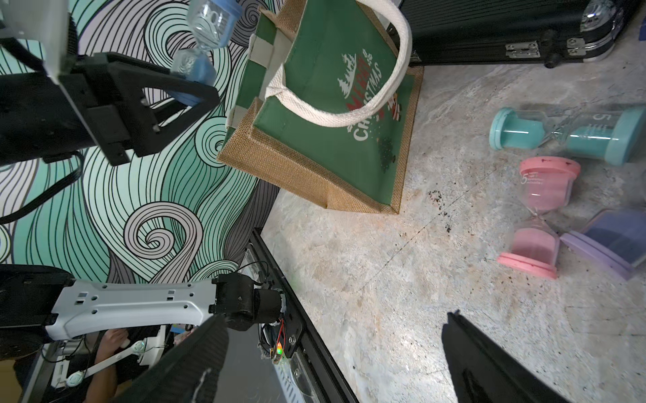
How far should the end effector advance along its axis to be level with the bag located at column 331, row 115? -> Measured along the approach axis, the fingertips are short of the bag located at column 331, row 115 by 16.8 cm.
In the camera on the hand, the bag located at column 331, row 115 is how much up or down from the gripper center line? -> Aligning the fingers with the bag located at column 331, row 115, as seen in the wrist camera, takes a vertical move of 5.7 cm up.
